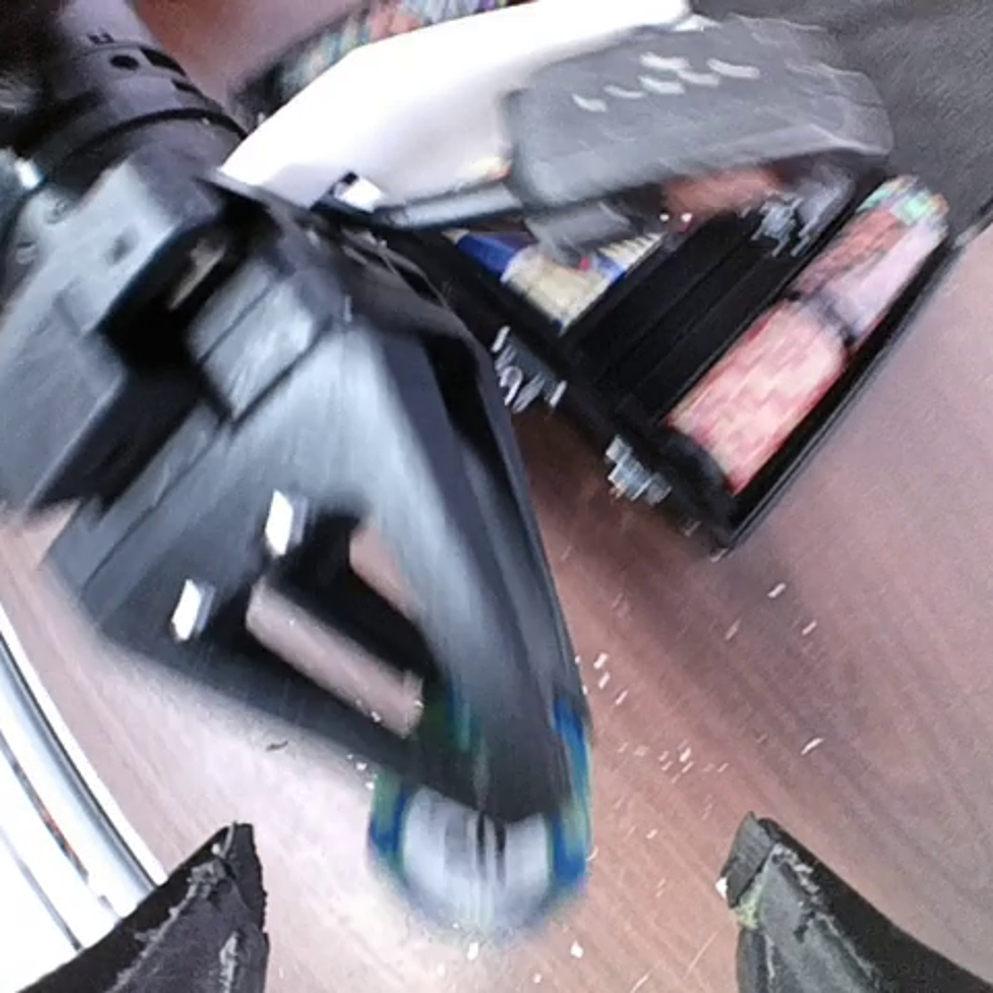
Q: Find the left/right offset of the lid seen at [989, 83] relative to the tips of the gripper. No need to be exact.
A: Right: 22 centimeters
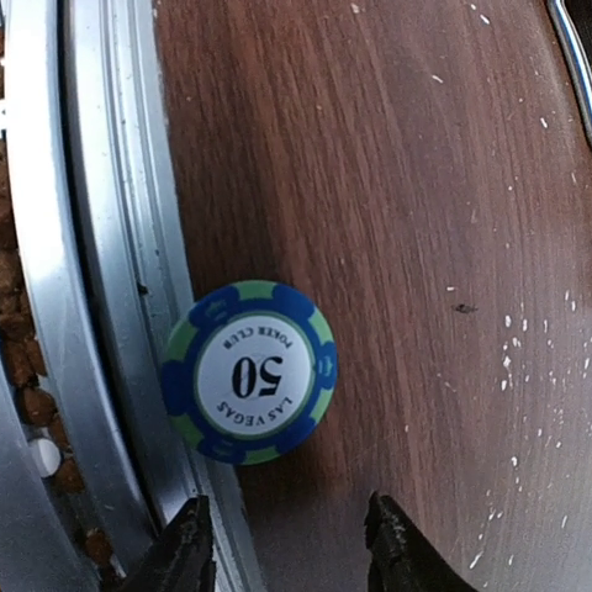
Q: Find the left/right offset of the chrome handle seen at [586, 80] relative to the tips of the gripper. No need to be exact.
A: Right: 15 centimeters
